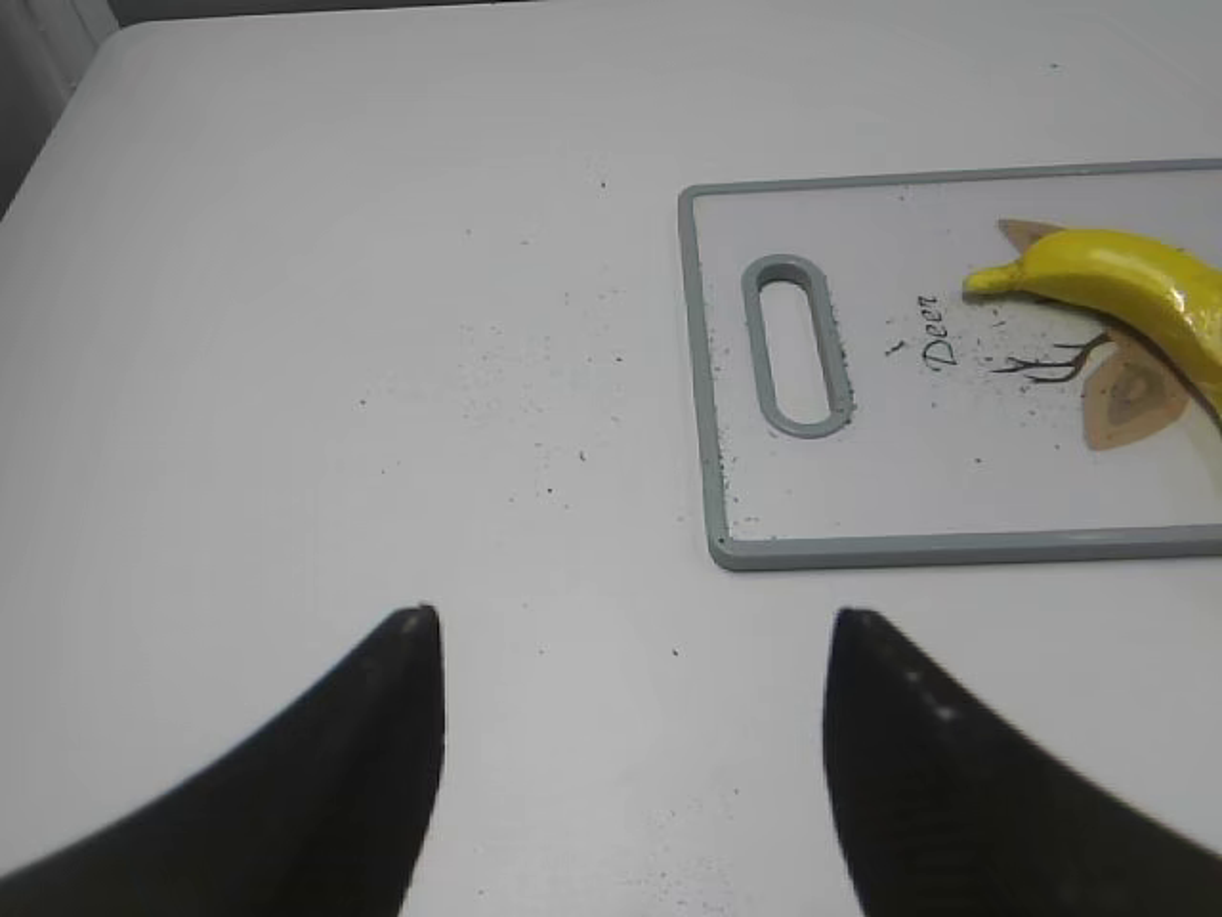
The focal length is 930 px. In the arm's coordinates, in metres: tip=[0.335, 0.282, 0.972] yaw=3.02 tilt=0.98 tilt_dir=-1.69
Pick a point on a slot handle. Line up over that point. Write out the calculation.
Slot handle: at (800, 344)
Where the gripper would land: below the picture
Gap right in the picture ≈ 0.082 m
Gap up in the picture ≈ 0.244 m
Picture right, in the arm's axes = (cos(yaw), sin(yaw)) = (cos(3.02), sin(3.02)) = (-0.993, 0.121)
Picture up, in the arm's axes = (-sin(yaw), cos(yaw)) = (-0.121, -0.993)
Move = gap right * picture right + gap up * picture up = 0.082 * (-0.993, 0.121) + 0.244 * (-0.121, -0.993) = (-0.111, -0.232) m
New position = tip + move = (0.335, 0.282) + (-0.111, -0.232) = (0.224, 0.050) m
Length of the move = sqrt((-0.111)^2 + (-0.232)^2) = 0.257 m
Lined up already (within 0.02 m)? 0.257 >= 0.02, so no
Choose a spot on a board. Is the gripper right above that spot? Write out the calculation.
Board: at (898, 480)
Where the gripper would land: below the picture
Gap right in the picture ≈ 0.113 m
Gap up in the picture ≈ 0.165 m
Picture right, in the arm's axes = (cos(yaw), sin(yaw)) = (cos(3.02), sin(3.02)) = (-0.993, 0.121)
Picture up, in the arm's axes = (-sin(yaw), cos(yaw)) = (-0.121, -0.993)
Move = gap right * picture right + gap up * picture up = 0.113 * (-0.993, 0.121) + 0.165 * (-0.121, -0.993) = (-0.132, -0.150) m
New position = tip + move = (0.335, 0.282) + (-0.132, -0.150) = (0.203, 0.132) m
Length of the move = sqrt((-0.132)^2 + (-0.150)^2) = 0.200 m
Lined up (within 0.02 m)? 0.200 >= 0.02, so no
